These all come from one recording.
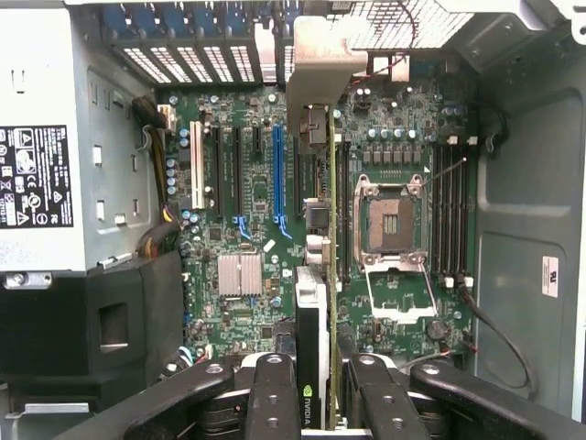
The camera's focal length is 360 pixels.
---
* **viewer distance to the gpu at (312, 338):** 5 inches
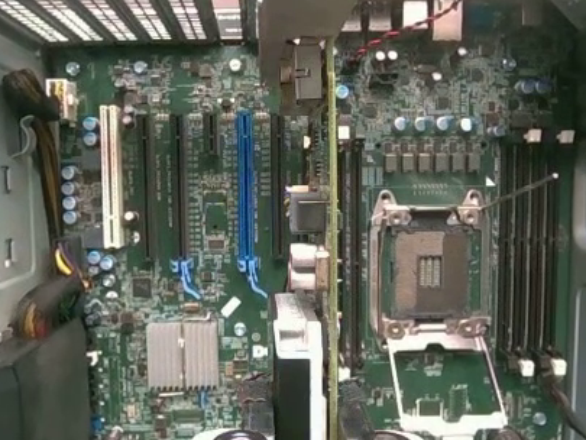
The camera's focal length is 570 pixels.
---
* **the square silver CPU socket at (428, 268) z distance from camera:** 14 inches
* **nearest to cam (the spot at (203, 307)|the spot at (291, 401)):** the spot at (291, 401)
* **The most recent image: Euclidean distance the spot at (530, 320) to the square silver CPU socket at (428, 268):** 3 inches
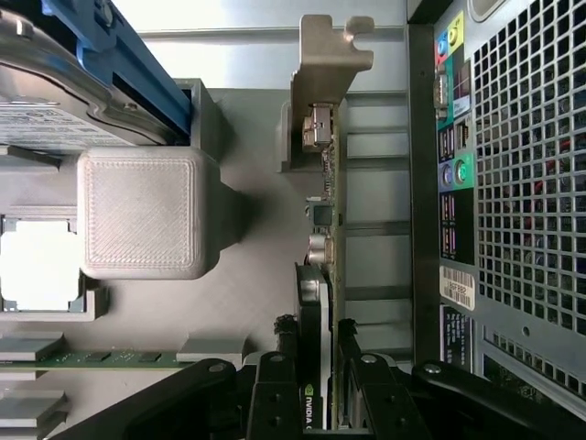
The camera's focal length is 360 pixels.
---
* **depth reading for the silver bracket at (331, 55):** 4 inches
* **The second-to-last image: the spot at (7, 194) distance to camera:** 12 inches
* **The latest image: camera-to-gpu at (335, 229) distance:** 6 inches
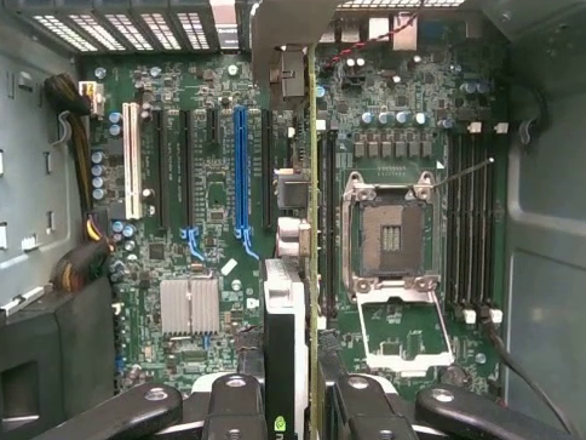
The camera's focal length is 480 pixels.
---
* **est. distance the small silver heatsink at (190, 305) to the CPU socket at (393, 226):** 7 inches
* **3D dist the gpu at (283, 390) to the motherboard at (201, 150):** 10 inches
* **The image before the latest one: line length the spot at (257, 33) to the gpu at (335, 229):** 6 inches
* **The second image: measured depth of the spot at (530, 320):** 15 inches
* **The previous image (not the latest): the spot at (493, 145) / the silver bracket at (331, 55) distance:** 4 inches
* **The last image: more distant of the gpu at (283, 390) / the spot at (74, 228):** the spot at (74, 228)
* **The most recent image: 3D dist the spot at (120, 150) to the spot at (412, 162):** 9 inches
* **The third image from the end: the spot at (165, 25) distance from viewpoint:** 12 inches
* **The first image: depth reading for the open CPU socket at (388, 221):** 15 inches
